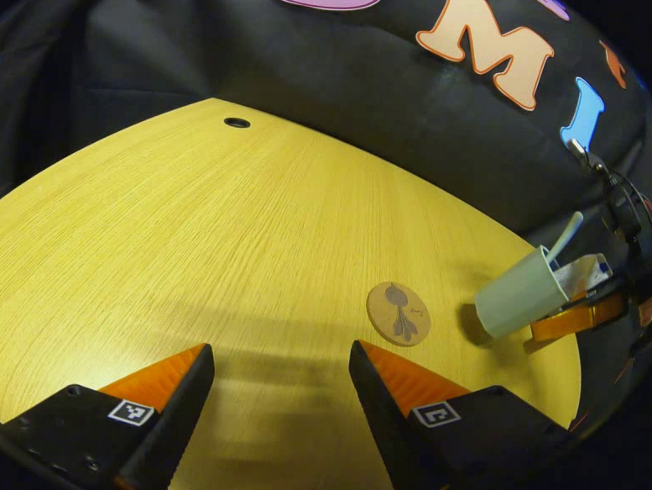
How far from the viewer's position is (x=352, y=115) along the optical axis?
539 millimetres

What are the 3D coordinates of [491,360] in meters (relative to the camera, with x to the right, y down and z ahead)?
(0.226, 0.170, 0.277)

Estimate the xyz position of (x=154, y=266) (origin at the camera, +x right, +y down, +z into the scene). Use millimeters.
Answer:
(-143, 22, 193)

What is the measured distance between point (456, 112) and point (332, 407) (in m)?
0.64

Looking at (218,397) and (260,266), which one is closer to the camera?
(218,397)

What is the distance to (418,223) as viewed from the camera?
1.469ft

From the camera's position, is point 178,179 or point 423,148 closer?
point 178,179

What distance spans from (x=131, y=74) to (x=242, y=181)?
0.49 meters

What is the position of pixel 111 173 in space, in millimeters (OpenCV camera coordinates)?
(-256, -99, 238)

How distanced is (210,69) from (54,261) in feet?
1.93

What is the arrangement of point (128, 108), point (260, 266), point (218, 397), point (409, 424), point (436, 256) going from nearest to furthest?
point (409, 424) < point (218, 397) < point (260, 266) < point (436, 256) < point (128, 108)

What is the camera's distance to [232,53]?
433 millimetres

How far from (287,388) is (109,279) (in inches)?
6.72

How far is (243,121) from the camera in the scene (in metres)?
0.49

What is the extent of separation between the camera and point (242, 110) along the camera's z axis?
534 millimetres

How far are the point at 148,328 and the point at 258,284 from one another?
10.5 centimetres

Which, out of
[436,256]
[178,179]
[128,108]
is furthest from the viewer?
[128,108]

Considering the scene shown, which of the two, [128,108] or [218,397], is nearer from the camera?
[218,397]

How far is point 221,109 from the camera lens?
1.639ft

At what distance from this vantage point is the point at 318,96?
512 millimetres

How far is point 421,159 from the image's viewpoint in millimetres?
591

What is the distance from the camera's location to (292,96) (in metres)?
0.52

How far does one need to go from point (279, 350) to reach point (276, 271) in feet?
0.29
